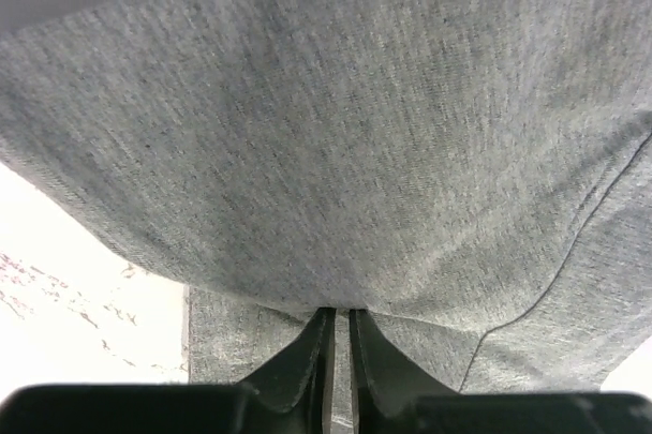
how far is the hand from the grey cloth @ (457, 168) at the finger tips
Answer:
67 mm
